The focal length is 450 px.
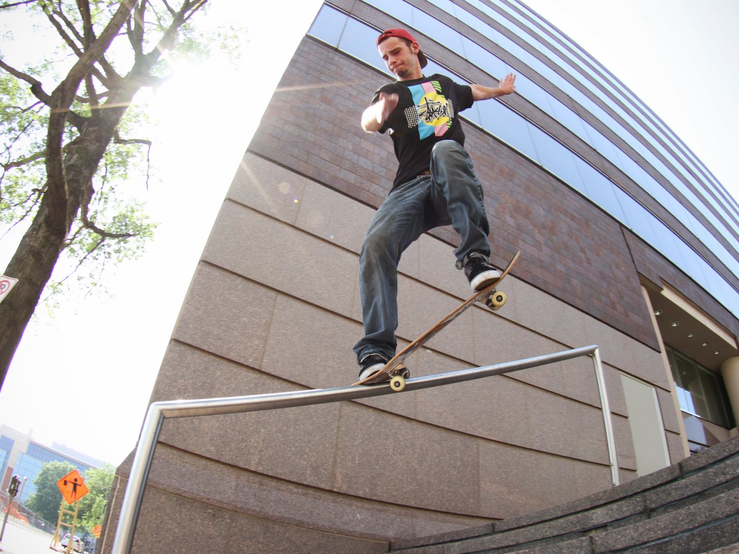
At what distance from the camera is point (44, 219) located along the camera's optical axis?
5.60 metres

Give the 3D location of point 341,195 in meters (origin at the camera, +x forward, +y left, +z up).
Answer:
(5.00, 0.31, 0.92)

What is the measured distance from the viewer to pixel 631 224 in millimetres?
9491

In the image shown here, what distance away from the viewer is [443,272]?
525 cm

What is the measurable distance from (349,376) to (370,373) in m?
1.97

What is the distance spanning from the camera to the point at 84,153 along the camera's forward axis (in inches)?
248

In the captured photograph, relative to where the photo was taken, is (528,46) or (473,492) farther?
(528,46)

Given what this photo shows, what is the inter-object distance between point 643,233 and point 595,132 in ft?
10.5

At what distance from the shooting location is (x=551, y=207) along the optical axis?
745cm

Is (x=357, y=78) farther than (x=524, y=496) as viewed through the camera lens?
Yes

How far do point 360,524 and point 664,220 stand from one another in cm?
1168

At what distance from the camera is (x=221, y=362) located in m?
3.55

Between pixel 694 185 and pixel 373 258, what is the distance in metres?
19.0

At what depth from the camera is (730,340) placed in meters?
11.2

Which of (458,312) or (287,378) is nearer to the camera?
(458,312)

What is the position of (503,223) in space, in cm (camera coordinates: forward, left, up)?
(637, -192, 77)

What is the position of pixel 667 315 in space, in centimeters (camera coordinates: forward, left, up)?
(990, -663, -86)

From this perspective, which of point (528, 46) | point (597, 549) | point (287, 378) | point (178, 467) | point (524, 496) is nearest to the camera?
point (597, 549)

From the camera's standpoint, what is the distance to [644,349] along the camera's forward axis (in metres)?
7.07

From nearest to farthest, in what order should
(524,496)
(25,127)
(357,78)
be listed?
(524,496)
(357,78)
(25,127)

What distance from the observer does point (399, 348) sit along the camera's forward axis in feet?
14.4

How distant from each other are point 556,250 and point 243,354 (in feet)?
17.0

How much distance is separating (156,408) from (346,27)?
23.8 feet
